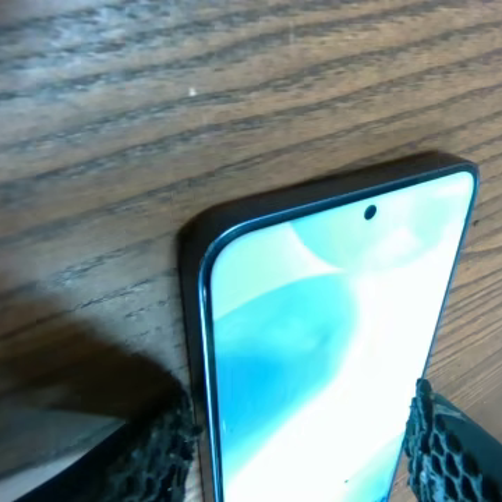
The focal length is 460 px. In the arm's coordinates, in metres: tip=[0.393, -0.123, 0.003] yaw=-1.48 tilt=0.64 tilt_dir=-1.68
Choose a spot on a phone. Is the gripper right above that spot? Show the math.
Phone: pixel (318, 260)
Going straight down, the gripper lands at: (278, 386)
Offset right in the image ≈ 0.010 m
Offset up in the image ≈ 0.030 m
Image right, in the arm's axes = (cos(yaw), sin(yaw)) = (cos(-1.48), sin(-1.48)) = (0.091, -0.996)
Image up, in the arm's axes = (-sin(yaw), cos(yaw)) = (0.996, 0.091)
Move = offset right × image right + offset up × image up = 0.010 × (0.091, -0.996) + 0.030 × (0.996, 0.091) = (0.031, -0.007) m
Target = tip + move = (0.393, -0.123) + (0.031, -0.007) = (0.424, -0.130) m
Distance to move = √(0.031² + (-0.007)²) = 0.032 m
Lined up (within 0.02 m)? 0.032 ≥ 0.02, so no
